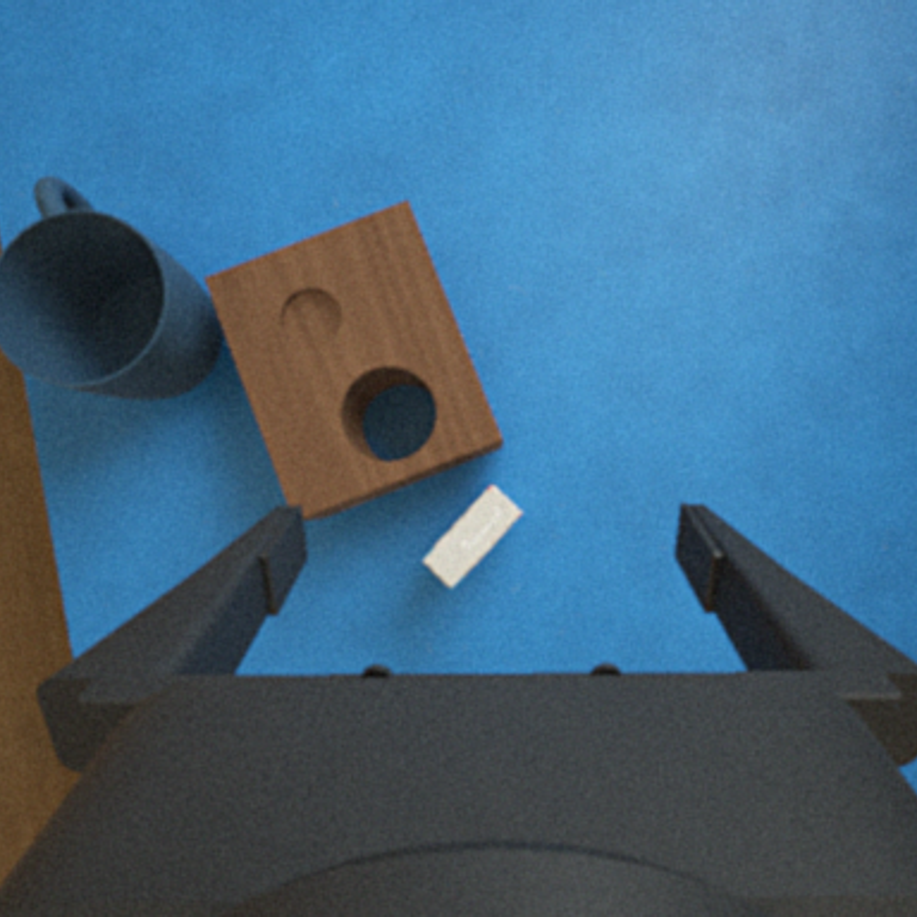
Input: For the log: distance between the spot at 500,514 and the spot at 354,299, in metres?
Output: 0.113
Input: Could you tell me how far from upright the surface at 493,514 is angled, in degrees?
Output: 90
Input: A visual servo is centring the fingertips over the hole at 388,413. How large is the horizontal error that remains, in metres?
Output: 0.064
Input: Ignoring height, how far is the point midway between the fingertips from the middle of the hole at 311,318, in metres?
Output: 0.117
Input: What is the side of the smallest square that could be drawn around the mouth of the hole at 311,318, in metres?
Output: 0.027
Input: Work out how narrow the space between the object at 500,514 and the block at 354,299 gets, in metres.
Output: 0.016
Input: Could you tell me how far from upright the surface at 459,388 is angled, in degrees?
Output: 90
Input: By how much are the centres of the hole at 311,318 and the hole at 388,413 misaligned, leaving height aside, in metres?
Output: 0.054
